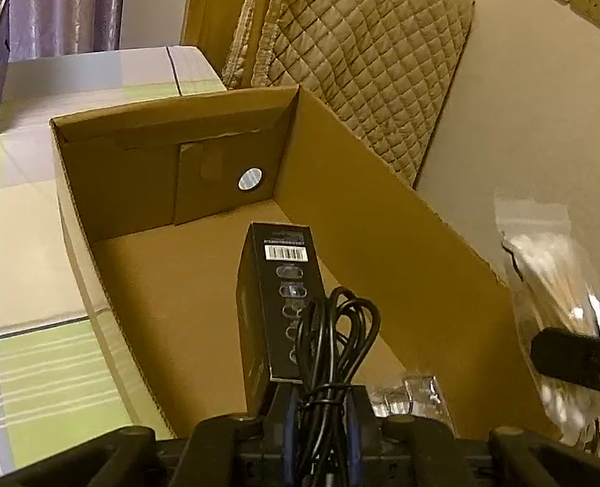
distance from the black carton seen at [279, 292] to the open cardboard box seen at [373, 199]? ~11.3 centimeters.
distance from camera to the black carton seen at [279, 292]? ~31.4 centimeters.
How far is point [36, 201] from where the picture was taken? ~43.0 centimeters.
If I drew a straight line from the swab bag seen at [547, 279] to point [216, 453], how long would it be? ~14.2 centimeters.
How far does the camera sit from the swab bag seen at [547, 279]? ~17.2 centimeters.
